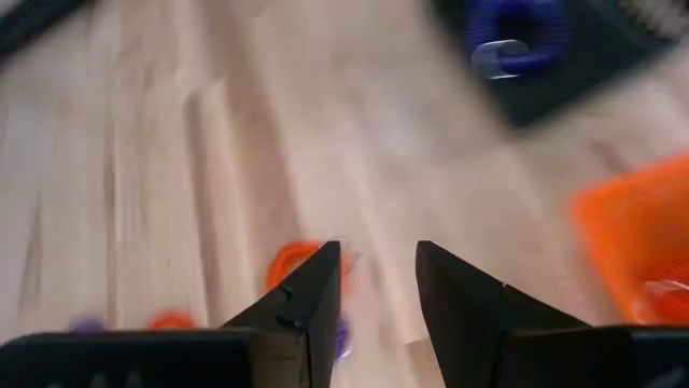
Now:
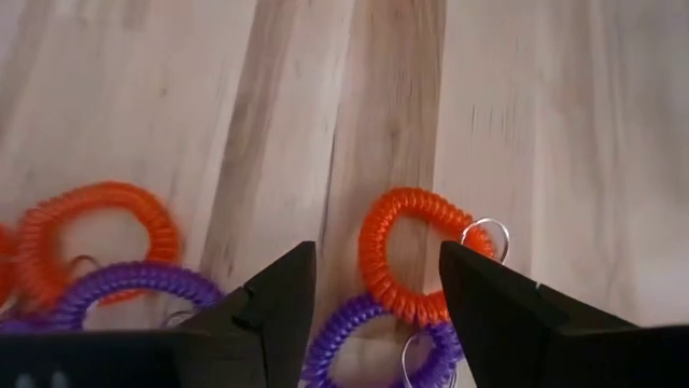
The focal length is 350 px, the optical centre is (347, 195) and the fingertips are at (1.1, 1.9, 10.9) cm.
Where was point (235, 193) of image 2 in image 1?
[214, 289]
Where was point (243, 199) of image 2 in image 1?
[218, 290]
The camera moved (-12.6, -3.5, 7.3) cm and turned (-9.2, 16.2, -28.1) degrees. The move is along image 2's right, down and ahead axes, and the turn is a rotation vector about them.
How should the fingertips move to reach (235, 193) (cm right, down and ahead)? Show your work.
Same point in image 1: (214, 289)
Lens distortion: small
Without the rotation = (214, 289) rotated by (9.2, -16.2, 28.1) degrees = (69, 133)
Parallax in x = 69 - 235 = -166 px
Pixels from centre = 69 - 347 = -278 px
Depth = (focal length * move right - pixels from centre * move ahead) / parallax = (350 * (-12.6) - (-278) * 7.3) / (-166) = (-4410 - (-2029.4)) / (-166) = -2380.6 / (-166) = 14.3 cm
Right of the camera = (x - centre x) * depth / focal length = (235 - 347) * 14.3 / 350 = -4.6 cm
Down from the camera = (y - centre y) * depth / focal length = (193 - 195) * 14.3 / 350 = -0.1 cm
Offset = (right, down, depth) - fingertips = (-4.6, -0.1, 14.3) - (1.1, 1.9, 10.9) = (-5.7, -2.0, 3.4) cm
Between the fingers? no
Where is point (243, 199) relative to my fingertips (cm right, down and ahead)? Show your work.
Same point in image 1: (218, 290)
Lens distortion: small
Without the rotation = (218, 290) rotated by (9.2, -16.2, 28.1) degrees = (74, 136)
Parallax in x = 74 - 243 = -169 px
Pixels from centre = 74 - 347 = -273 px
Depth = (focal length * move right - pixels from centre * move ahead) / parallax = (350 * (-12.6) - (-273) * 7.3) / (-169) = (-4410 - (-1992.9)) / (-169) = -2417.1 / (-169) = 14.3 cm
Right of the camera = (x - centre x) * depth / focal length = (243 - 347) * 14.3 / 350 = -4.2 cm
Down from the camera = (y - centre y) * depth / focal length = (199 - 195) * 14.3 / 350 = 0.2 cm
Offset = (right, down, depth) - fingertips = (-4.2, 0.2, 14.3) - (1.1, 1.9, 10.9) = (-5.3, -1.7, 3.4) cm
Between the fingers? no
